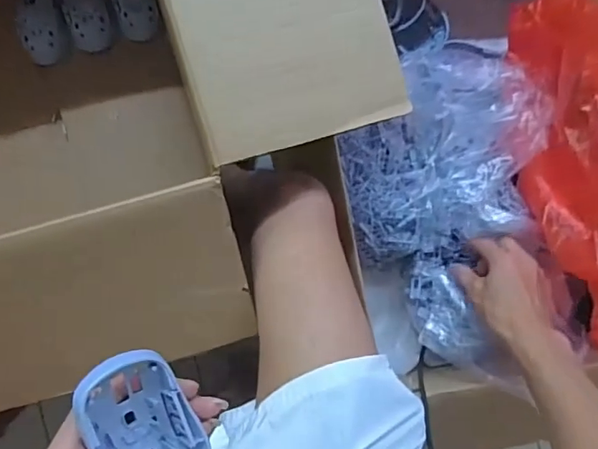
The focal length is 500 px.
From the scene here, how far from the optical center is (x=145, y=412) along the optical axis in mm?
292

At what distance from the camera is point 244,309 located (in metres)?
0.47

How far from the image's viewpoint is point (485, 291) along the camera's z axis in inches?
21.58

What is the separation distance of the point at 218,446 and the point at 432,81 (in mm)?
492

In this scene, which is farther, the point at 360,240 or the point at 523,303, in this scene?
the point at 360,240

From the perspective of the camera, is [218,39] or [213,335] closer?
[218,39]

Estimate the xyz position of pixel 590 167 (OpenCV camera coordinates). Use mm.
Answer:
(278, -54, 528)

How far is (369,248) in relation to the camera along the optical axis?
64.8cm

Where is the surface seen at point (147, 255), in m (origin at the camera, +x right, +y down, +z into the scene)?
(-0.130, 0.026, 0.414)

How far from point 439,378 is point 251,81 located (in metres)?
0.45

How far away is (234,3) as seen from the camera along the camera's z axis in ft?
1.26

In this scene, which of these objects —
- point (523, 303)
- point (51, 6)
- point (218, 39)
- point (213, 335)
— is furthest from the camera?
point (51, 6)

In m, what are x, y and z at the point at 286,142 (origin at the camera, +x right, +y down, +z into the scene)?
(-0.012, -0.066, 0.413)

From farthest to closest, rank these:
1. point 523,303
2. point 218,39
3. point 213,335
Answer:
point 523,303
point 213,335
point 218,39

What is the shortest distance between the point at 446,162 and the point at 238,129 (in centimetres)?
35.7

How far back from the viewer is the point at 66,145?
68.3 cm

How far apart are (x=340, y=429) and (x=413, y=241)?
0.30m

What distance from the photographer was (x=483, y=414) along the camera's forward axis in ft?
2.45

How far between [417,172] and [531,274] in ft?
0.61

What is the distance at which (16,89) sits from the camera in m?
1.02

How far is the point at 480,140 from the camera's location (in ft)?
2.25

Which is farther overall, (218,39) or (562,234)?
(562,234)

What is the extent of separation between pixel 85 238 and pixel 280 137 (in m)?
0.18
